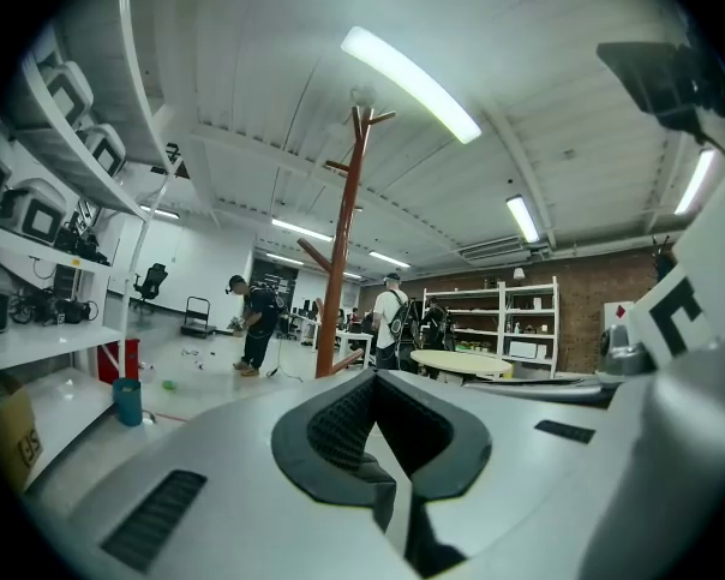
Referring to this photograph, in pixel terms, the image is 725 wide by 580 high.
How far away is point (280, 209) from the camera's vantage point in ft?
10.443

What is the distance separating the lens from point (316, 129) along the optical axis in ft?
4.856

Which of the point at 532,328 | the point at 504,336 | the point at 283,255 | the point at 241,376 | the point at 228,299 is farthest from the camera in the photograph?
the point at 283,255

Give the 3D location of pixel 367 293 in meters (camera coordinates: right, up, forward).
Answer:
(0.154, -0.104, 5.149)

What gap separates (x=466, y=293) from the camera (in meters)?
3.315

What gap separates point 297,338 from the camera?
5.091 m

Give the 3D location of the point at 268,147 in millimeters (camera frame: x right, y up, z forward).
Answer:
(-1133, 1680, 1664)

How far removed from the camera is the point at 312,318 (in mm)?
4475

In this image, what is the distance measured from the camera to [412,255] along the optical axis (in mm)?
4510

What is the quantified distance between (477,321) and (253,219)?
5161mm

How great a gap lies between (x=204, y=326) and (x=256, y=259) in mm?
2177

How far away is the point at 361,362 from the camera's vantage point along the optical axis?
10.997 feet

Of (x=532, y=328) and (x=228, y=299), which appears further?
(x=228, y=299)

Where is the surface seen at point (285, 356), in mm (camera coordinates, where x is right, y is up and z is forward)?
(-1508, -1292, 3289)

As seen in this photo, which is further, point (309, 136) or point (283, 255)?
point (283, 255)

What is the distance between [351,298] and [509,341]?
12.661ft

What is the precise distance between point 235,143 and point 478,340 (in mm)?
5097

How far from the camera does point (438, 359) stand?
149.9cm

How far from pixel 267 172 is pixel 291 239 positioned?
236.9 cm

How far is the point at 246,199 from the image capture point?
2911 millimetres

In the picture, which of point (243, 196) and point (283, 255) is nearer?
point (243, 196)

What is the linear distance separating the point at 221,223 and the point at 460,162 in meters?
5.017

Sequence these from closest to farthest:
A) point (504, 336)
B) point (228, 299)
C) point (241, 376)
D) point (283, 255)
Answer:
point (241, 376)
point (504, 336)
point (228, 299)
point (283, 255)
